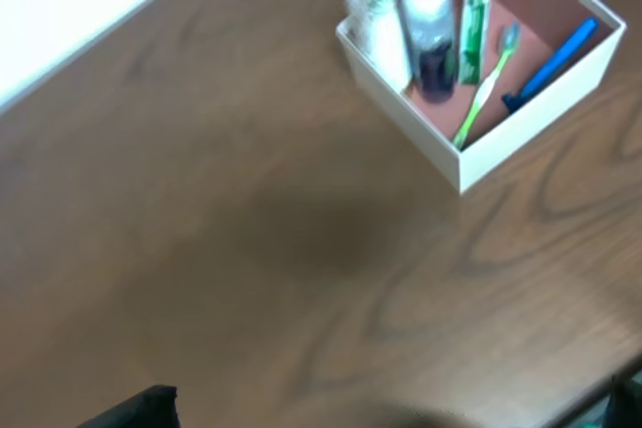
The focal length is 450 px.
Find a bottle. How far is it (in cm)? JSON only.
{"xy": [441, 66], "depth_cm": 43.8}
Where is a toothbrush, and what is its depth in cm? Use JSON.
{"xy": [509, 40], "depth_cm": 49.8}
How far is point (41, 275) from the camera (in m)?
0.537
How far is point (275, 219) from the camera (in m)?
0.502
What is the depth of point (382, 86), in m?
0.431
